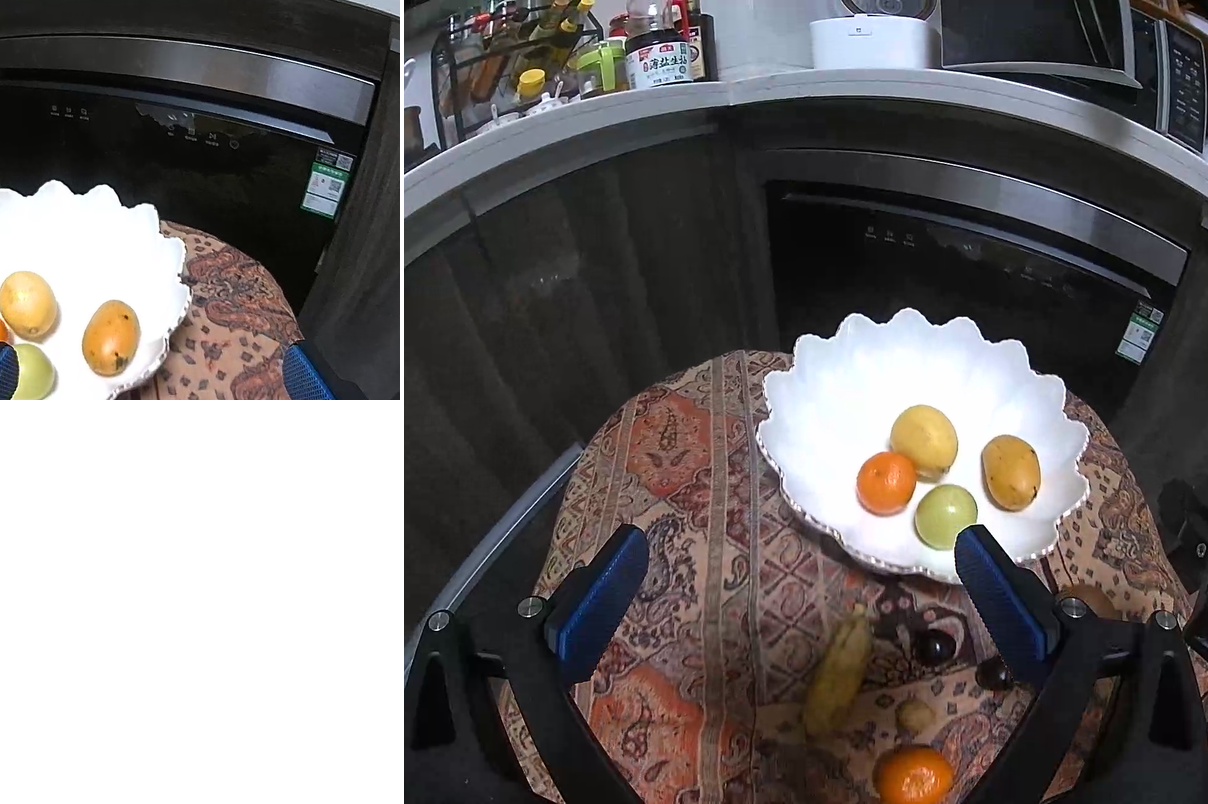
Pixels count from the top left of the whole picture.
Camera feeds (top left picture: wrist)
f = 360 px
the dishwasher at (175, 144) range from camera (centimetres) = 46.7
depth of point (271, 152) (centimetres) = 42.5
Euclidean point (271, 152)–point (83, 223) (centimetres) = 23.4
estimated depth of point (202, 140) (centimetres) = 45.0
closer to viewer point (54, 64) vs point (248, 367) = point (248, 367)
